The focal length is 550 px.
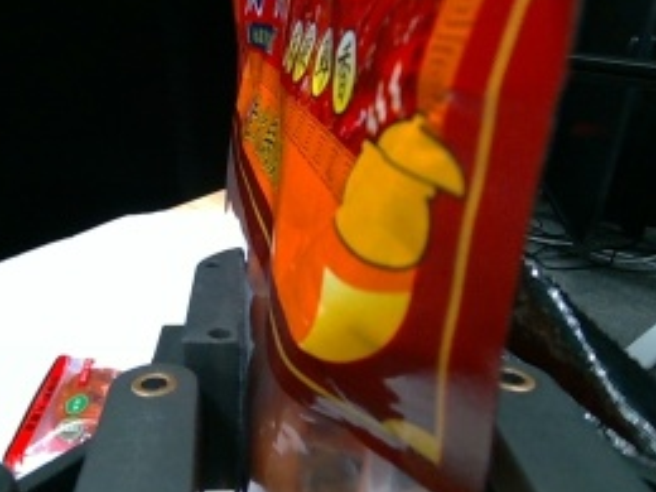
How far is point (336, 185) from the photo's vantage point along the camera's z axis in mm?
62

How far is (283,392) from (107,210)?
56.60 inches

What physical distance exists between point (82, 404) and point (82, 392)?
1.2cm

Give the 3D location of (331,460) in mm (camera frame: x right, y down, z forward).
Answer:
(0, 27, 68)

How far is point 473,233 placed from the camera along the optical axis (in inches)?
1.79

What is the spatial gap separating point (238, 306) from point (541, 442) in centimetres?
4.7

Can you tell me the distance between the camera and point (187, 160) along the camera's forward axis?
1523 mm

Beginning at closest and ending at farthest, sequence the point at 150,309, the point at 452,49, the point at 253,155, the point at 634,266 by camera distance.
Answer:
the point at 452,49 < the point at 253,155 < the point at 150,309 < the point at 634,266

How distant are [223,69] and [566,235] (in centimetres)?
129.2

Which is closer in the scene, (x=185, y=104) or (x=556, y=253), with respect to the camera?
(x=185, y=104)

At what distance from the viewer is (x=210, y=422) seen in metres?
0.079

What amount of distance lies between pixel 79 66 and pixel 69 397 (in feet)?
3.520

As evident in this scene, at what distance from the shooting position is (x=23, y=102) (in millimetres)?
1151

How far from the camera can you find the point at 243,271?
10.3cm

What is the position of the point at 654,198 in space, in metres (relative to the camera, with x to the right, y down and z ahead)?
(1.053, -0.155, 1.947)

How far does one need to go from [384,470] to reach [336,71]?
0.045 meters

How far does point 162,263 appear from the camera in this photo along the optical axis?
1.912ft

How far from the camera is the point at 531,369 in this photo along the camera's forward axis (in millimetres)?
81

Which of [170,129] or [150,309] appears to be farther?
[170,129]

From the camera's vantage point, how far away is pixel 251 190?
0.114 metres

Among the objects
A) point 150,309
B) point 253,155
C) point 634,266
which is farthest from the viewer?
point 634,266

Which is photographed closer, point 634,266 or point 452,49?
point 452,49

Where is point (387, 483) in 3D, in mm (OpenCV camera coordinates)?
(6, 26, 62)
